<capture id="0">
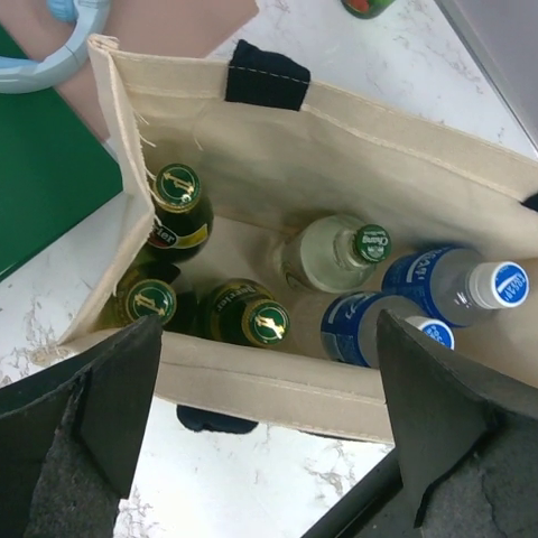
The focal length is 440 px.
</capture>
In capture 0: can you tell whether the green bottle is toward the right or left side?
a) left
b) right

a

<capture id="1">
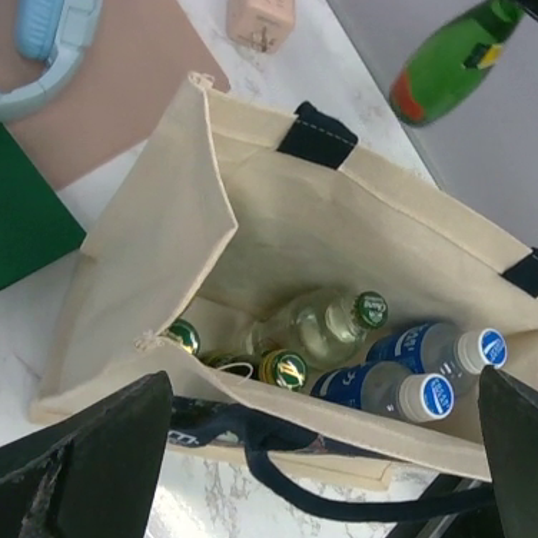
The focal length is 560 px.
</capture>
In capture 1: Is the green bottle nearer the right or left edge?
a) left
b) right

b

